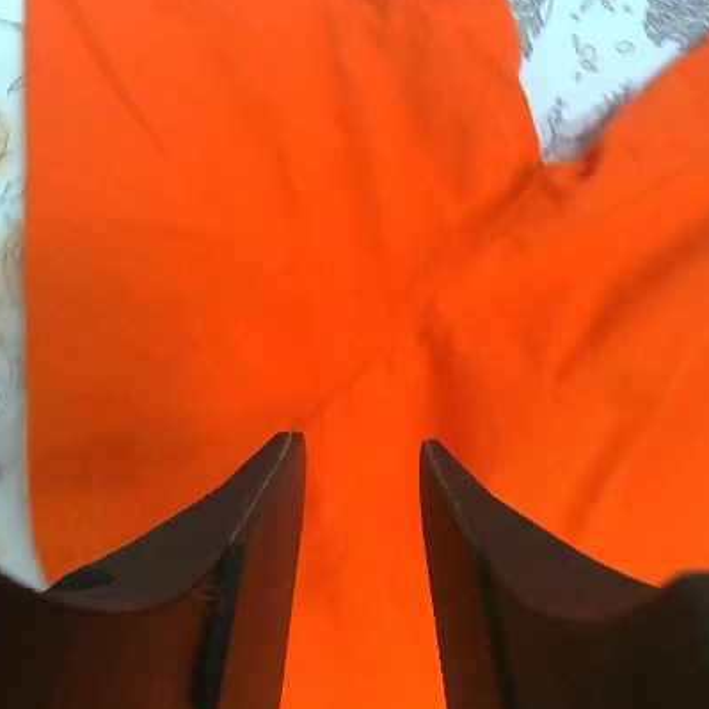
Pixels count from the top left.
Question: Estimate the distance from the fingertips to the orange cloth near (342, 201). Report lengths in centimetres. Roughly is fine. Just the number.
Answer: 11

